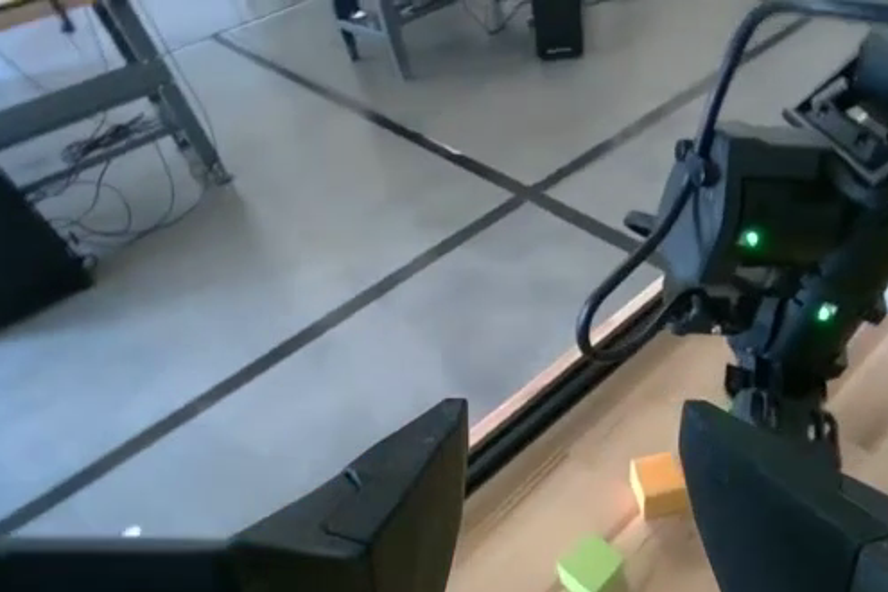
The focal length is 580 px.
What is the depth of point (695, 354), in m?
0.48
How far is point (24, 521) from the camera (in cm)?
150.3
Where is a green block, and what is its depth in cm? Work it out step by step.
Location: (589, 567)
Edge pixels: (572, 551), (613, 591)
Apparent size = √((613 - 572)² + (591 - 551)²) = 57 px
True size ≈ 3.3 cm
Depth = focal length · true size / apparent size = 580 · 3.3 / 57 = 33.6 cm
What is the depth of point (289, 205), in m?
2.49
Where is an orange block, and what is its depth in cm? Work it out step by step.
Location: (657, 469)
Edge pixels: (652, 457), (664, 515)
Apparent size = √((664 - 652)² + (515 - 457)²) = 59 px
True size ≈ 3.9 cm
Depth = focal length · true size / apparent size = 580 · 3.9 / 59 = 38.3 cm
